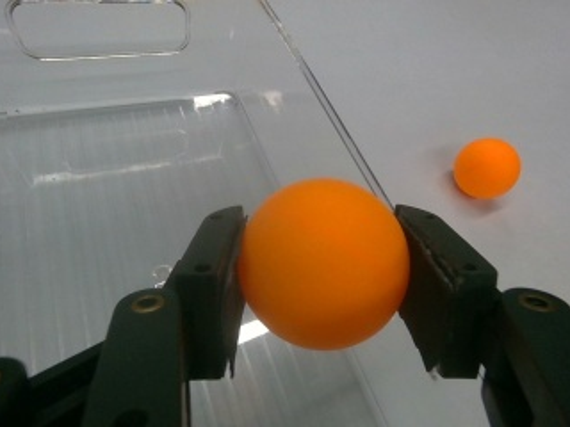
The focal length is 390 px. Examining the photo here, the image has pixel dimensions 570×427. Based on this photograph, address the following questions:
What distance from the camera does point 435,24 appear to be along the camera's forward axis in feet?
1.29

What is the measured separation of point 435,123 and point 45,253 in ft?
0.91

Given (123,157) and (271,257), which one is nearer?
(271,257)

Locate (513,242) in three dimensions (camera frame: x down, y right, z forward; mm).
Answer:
(19, 151, 255)

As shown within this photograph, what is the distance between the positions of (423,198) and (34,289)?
0.746 ft

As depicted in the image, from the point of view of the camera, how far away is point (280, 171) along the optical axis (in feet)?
0.80

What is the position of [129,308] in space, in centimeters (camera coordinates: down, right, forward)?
(1.7, -2.7, 6.7)

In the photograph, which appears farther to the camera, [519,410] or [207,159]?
[207,159]

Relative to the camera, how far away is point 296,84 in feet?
0.96

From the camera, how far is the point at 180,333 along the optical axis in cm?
6.2

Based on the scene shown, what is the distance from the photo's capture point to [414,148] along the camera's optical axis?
0.930 ft

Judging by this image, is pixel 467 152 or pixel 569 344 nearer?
pixel 569 344

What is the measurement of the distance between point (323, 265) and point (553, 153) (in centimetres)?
32.9

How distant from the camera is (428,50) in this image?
0.36 metres

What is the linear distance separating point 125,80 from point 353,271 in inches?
9.34

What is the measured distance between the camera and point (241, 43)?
30.4cm

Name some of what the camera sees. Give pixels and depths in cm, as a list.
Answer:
- handle cut-out [97,29]: 27.5 cm
- orange ball [323,265]: 7.5 cm

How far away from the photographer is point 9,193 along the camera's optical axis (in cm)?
19.6
